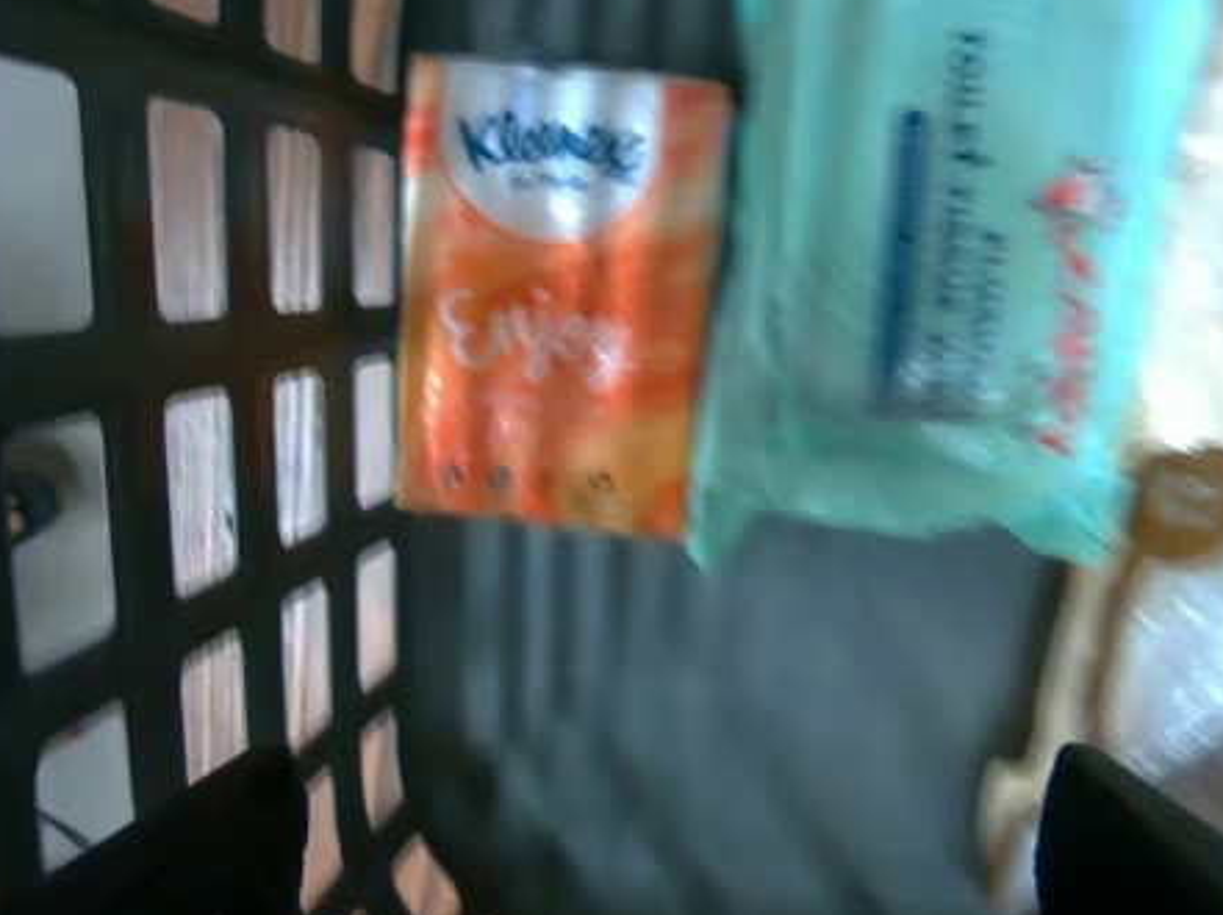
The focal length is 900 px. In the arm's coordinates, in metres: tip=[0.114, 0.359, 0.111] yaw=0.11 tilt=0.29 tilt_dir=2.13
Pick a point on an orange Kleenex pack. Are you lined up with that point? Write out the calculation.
Orange Kleenex pack: at (561, 156)
Spot straight below the gripper: (687, 558)
Gap right in the picture ~ -0.020 m
Gap up in the picture ~ 0.074 m
Picture right, in the arm's axes = (cos(yaw), sin(yaw)) = (cos(0.11), sin(0.11)) = (0.994, 0.110)
Picture up, in the arm's axes = (-sin(yaw), cos(yaw)) = (-0.110, 0.994)
Move = gap right * picture right + gap up * picture up = -0.020 * (0.994, 0.110) + 0.074 * (-0.110, 0.994) = (-0.028, 0.071) m
Goal = tip + move = (0.114, 0.359) + (-0.028, 0.071) = (0.086, 0.430) m
Length of the move = sqrt((-0.028)**2 + 0.071**2) = 0.076 m
Lined up (within 0.02 m)? 0.076 >= 0.02, so no
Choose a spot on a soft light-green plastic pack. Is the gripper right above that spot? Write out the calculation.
Soft light-green plastic pack: at (969, 101)
Spot straight below the gripper: (687, 558)
Gap right in the picture ~ 0.042 m
Gap up in the picture ~ 0.081 m
Picture right, in the arm's axes = (cos(yaw), sin(yaw)) = (cos(0.11), sin(0.11)) = (0.994, 0.110)
Picture up, in the arm's axes = (-sin(yaw), cos(yaw)) = (-0.110, 0.994)
Move = gap right * picture right + gap up * picture up = 0.042 * (0.994, 0.110) + 0.081 * (-0.110, 0.994) = (0.033, 0.085) m
Goal = tip + move = (0.114, 0.359) + (0.033, 0.085) = (0.147, 0.444) m
Length of the move = sqrt(0.033**2 + 0.085**2) = 0.091 m
Lined up (within 0.02 m)? 0.091 >= 0.02, so no
